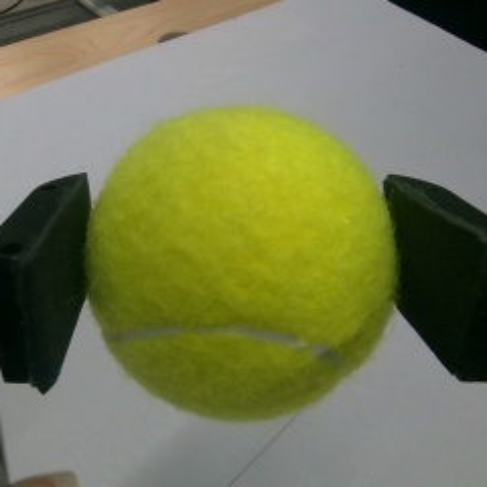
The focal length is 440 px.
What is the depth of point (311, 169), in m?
0.077
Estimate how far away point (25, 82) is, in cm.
38.4
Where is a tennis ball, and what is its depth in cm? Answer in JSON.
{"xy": [240, 246], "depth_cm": 7.0}
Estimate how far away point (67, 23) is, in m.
1.746
